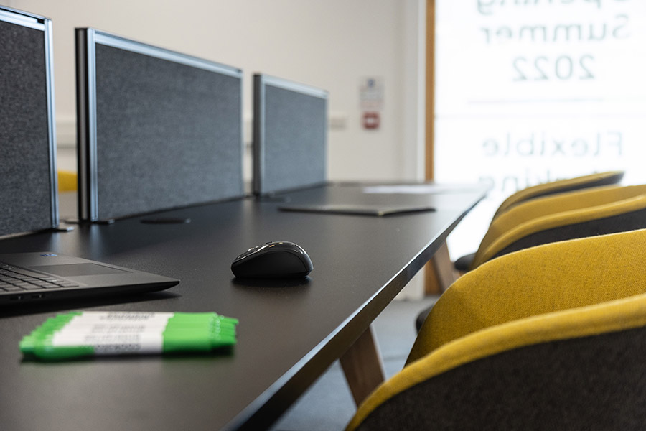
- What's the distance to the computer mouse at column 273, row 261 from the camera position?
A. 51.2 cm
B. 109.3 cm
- B
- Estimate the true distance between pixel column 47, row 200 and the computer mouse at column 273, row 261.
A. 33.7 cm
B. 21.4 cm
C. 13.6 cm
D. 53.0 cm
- D
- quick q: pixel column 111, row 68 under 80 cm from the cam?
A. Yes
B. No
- B
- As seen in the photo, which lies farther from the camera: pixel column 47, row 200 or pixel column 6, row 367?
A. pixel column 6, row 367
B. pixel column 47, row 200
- B
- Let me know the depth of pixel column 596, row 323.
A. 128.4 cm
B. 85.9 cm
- B
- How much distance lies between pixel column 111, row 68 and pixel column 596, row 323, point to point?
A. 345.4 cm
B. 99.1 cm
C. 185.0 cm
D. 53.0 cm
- B
